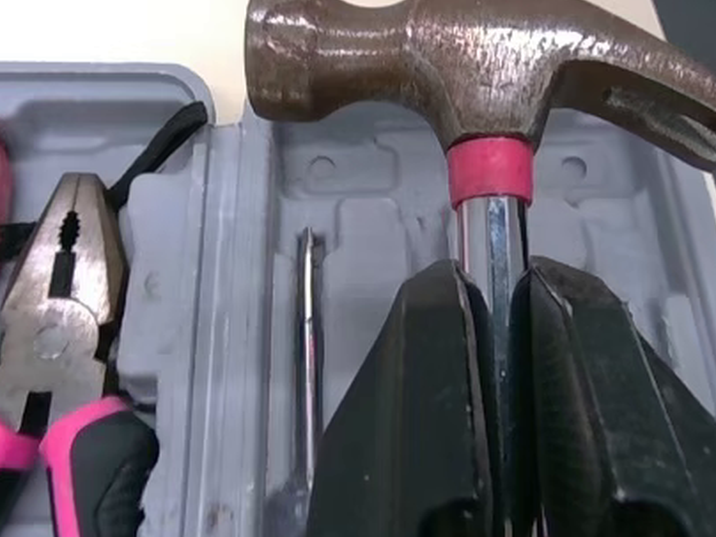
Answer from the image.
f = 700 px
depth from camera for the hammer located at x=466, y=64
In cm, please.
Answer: 10.2 cm
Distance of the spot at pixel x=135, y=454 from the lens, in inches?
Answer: 6.1 in
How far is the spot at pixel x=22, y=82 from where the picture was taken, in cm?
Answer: 19.0 cm
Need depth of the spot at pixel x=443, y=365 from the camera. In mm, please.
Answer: 69 mm
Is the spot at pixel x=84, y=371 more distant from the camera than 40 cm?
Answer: No
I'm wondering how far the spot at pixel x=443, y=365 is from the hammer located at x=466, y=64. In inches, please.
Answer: 2.1 in
